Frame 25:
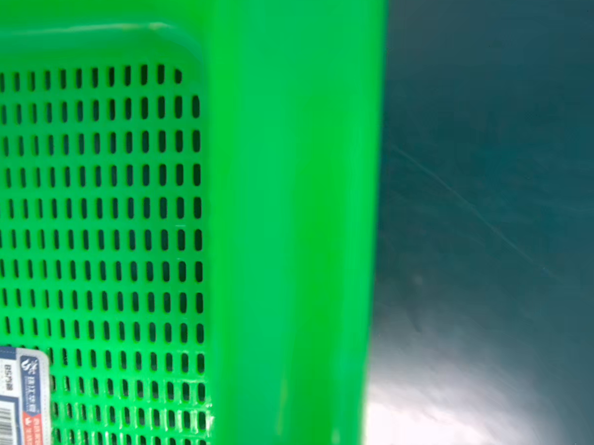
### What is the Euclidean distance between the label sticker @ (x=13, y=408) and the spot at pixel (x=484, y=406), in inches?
7.5 inches

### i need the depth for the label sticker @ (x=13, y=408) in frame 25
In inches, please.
5.0 inches

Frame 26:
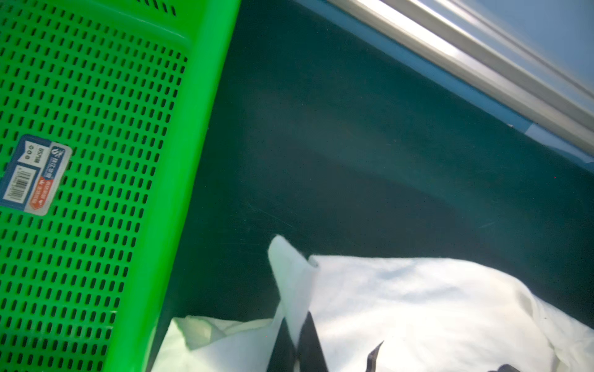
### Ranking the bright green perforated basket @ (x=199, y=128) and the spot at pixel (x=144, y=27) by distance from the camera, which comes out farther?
the spot at pixel (x=144, y=27)

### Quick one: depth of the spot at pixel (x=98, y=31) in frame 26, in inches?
7.3 inches

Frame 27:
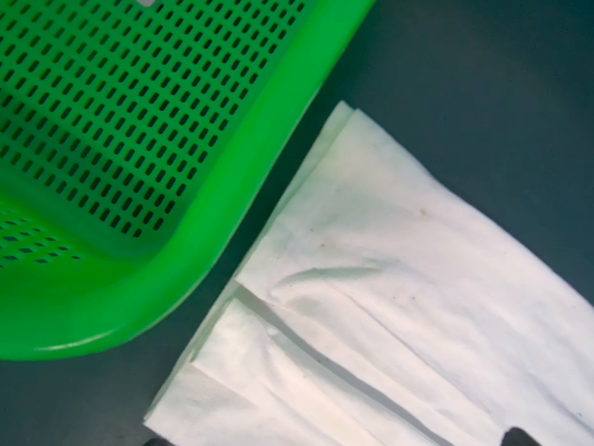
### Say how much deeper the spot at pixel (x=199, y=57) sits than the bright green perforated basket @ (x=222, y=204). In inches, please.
4.1 inches

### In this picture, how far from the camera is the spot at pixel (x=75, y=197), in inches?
8.1 inches

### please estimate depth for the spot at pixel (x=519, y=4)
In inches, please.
10.5 inches

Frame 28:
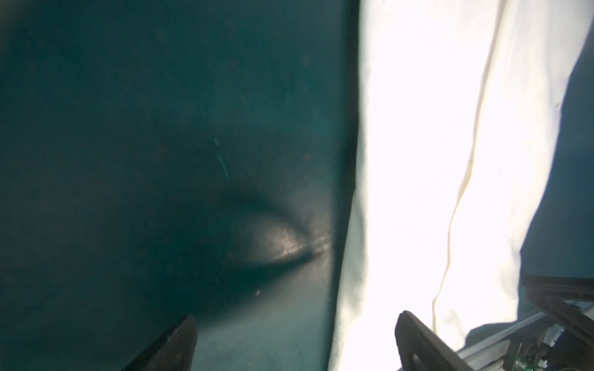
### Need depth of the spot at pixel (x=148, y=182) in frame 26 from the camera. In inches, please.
7.3 inches

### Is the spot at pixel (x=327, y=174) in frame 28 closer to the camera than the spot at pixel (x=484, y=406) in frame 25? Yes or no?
yes

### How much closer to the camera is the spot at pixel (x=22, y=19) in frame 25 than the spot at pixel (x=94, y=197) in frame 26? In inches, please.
2.6 inches

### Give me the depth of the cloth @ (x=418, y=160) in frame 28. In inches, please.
4.9 inches

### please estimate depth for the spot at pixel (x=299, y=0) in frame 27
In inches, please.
9.3 inches

